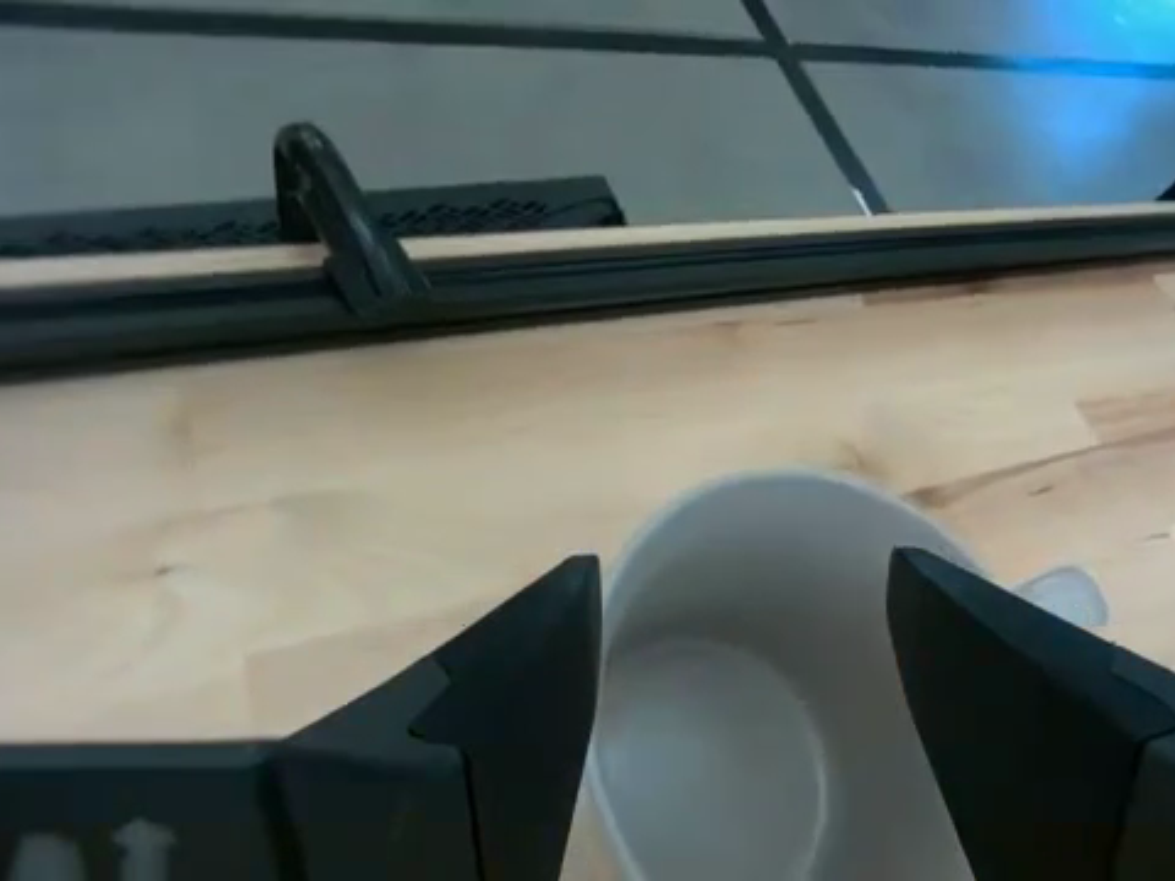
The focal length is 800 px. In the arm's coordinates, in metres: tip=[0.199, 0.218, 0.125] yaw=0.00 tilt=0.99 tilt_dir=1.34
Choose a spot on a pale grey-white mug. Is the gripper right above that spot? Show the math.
Pale grey-white mug: at (755, 774)
Going straight down, the gripper lands at: (547, 784)
Offset right in the image ≈ 0.060 m
Offset up in the image ≈ 0.006 m
Image right, in the arm's axes = (cos(yaw), sin(yaw)) = (cos(0.00), sin(0.00)) = (1.000, 0.000)
Image up, in the arm's axes = (-sin(yaw), cos(yaw)) = (0.000, 1.000)
Move = offset right × image right + offset up × image up = 0.060 × (1.000, 0.000) + 0.006 × (0.000, 1.000) = (0.060, 0.006) m
Target = tip + move = (0.199, 0.218) + (0.060, 0.006) = (0.259, 0.224) m
Length of the move = √(0.060² + 0.006²) = 0.060 m
Lined up (within 0.02 m)? 0.060 ≥ 0.02, so no
